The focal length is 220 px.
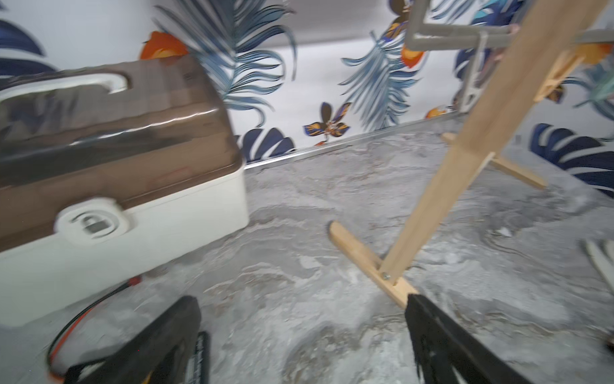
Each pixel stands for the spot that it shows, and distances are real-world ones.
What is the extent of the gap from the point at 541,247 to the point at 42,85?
0.737m

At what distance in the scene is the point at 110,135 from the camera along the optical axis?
0.199m

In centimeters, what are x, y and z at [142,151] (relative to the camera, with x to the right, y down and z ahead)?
(-16.2, -3.8, 21.7)

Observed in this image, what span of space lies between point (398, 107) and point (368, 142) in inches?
5.58

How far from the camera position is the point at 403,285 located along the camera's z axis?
0.323 meters

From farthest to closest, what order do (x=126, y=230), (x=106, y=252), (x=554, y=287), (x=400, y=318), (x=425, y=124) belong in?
(x=425, y=124), (x=554, y=287), (x=400, y=318), (x=106, y=252), (x=126, y=230)

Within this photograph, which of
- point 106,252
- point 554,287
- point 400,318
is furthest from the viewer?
point 554,287

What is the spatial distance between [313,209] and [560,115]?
69.5 cm

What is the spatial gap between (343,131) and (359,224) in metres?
0.267

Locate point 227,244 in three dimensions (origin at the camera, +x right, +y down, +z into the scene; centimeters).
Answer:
(-12.9, 7.8, 36.5)

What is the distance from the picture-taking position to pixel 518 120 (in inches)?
6.02

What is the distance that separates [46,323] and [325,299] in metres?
0.356

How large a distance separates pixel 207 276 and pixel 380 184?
0.358 meters

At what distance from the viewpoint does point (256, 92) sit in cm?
42.2

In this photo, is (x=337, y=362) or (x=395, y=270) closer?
(x=337, y=362)

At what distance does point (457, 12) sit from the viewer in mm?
488

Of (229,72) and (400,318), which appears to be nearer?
(400,318)

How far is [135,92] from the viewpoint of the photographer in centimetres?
24.0

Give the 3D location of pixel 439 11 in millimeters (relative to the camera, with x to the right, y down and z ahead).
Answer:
(286, -364, 468)

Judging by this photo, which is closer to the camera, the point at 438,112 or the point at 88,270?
the point at 88,270

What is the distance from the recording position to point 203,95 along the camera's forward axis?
0.242 metres

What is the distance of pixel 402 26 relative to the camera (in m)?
0.454

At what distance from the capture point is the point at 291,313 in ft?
0.999
